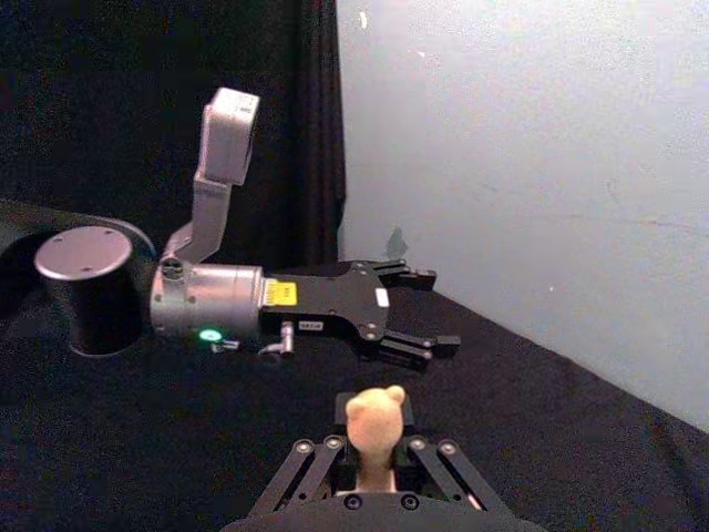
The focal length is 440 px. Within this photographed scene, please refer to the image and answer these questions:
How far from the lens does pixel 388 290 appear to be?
0.737 meters

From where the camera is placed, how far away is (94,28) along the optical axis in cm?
78.3

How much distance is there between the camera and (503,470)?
13.92 inches

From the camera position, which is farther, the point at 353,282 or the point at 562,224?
the point at 562,224

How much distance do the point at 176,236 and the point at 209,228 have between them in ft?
0.130

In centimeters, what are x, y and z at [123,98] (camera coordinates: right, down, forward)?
(-43.8, -32.3, 83.0)

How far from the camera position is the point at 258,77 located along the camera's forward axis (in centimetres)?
90.6

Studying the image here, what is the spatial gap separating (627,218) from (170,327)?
439 millimetres

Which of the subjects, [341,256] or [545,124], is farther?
[341,256]

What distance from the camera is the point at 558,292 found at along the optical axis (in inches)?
20.64

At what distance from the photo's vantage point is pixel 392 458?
0.442ft

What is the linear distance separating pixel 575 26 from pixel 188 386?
0.560 metres

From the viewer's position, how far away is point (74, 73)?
0.790 meters

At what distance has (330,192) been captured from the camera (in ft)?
3.148

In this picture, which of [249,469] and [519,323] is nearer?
[249,469]

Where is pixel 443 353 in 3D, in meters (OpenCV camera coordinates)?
(0.068, 0.064, 0.322)

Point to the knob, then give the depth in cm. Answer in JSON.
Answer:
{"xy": [376, 419], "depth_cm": 13.1}

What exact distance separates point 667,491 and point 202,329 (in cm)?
37.2
